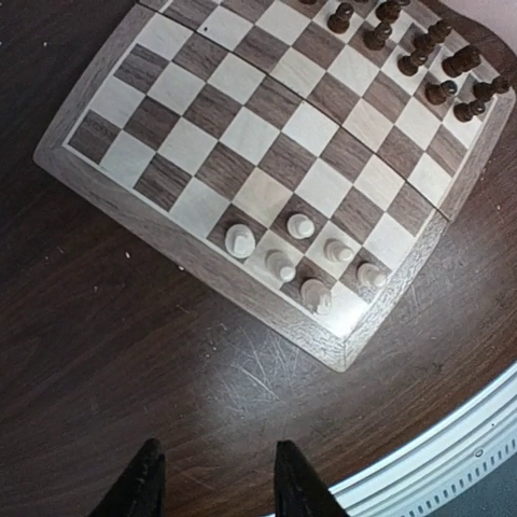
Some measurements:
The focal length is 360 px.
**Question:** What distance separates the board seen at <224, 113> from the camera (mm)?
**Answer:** ~230 millimetres

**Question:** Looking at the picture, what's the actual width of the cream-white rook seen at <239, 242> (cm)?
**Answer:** ~2 centimetres

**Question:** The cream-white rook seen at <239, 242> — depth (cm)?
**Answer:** ~24 centimetres

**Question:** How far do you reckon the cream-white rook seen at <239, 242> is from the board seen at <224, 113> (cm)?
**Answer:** ~9 centimetres

